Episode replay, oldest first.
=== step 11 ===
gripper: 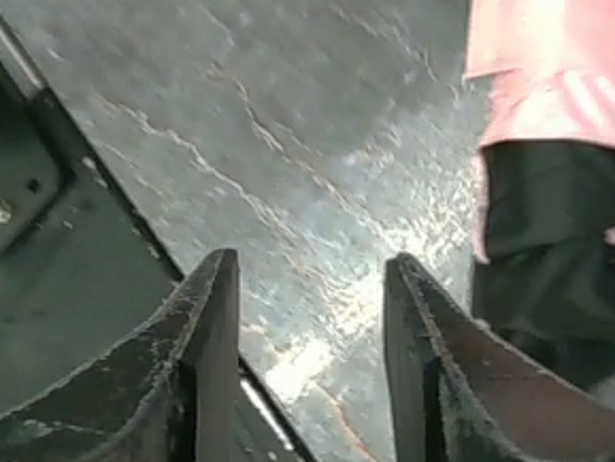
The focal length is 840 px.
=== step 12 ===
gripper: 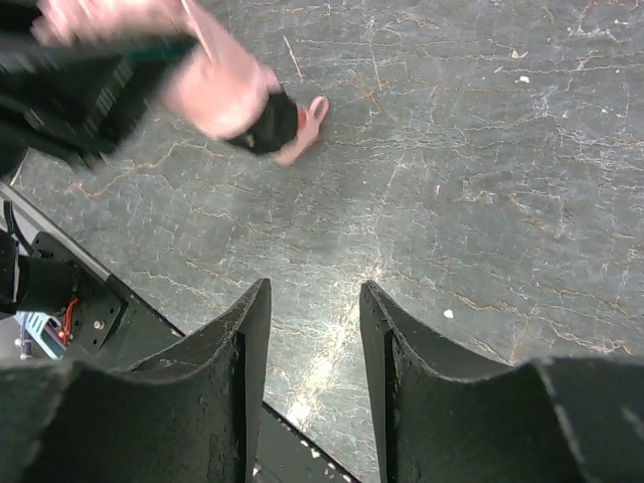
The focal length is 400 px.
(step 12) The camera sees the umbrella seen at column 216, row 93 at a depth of 249 mm.
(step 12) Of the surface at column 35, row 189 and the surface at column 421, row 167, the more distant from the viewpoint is the surface at column 35, row 189.
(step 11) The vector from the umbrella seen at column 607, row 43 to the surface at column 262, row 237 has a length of 154 mm.
